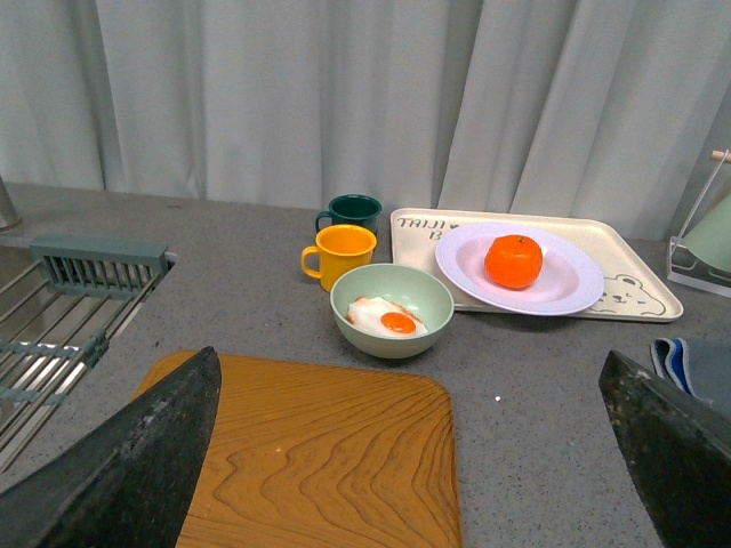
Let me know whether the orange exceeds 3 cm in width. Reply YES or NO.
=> YES
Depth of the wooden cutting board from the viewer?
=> Estimated at 37.9 cm.
